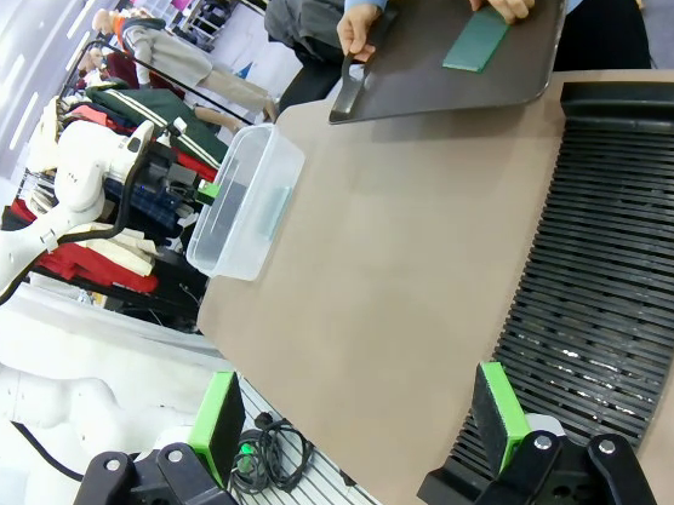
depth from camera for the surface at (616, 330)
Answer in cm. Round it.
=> 34cm.
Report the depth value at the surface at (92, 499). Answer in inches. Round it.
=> 3in.
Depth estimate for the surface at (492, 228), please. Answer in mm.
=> 507mm.
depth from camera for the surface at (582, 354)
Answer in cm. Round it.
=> 36cm.
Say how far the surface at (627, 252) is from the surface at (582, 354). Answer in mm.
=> 106mm.
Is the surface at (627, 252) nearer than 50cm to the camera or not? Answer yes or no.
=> Yes.
